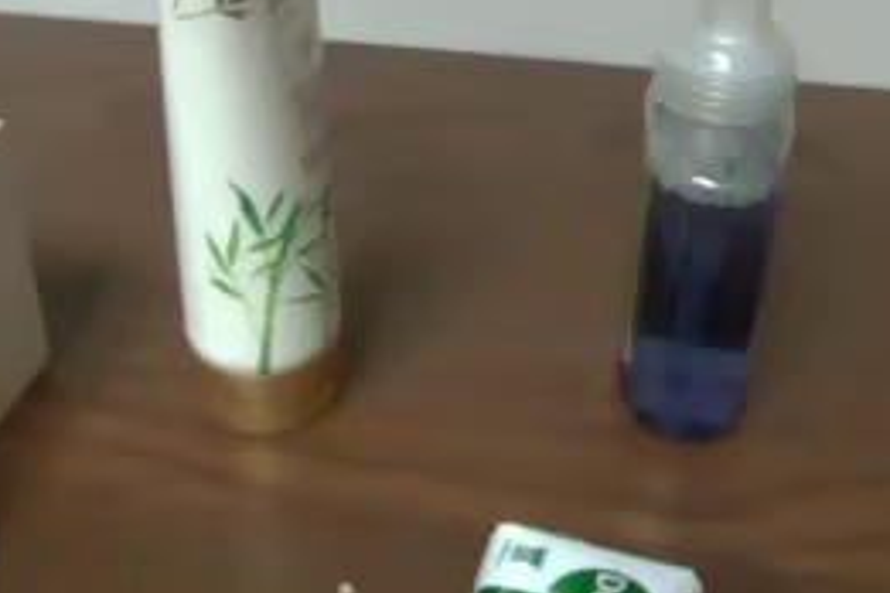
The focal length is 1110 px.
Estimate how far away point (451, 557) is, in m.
0.311
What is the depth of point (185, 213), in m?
0.312
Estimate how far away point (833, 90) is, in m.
0.603
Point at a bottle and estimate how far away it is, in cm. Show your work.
Location: (721, 83)
Edges: (650, 165), (779, 177)
Size in pixels = sqrt((779 - 650)^2 + (177 - 165)^2) = 130 px
Real size ≈ 3.7 cm
Distance from the camera = focal length * real size / size in pixels = 1110 * 3.7 / 130 = 31.6 cm
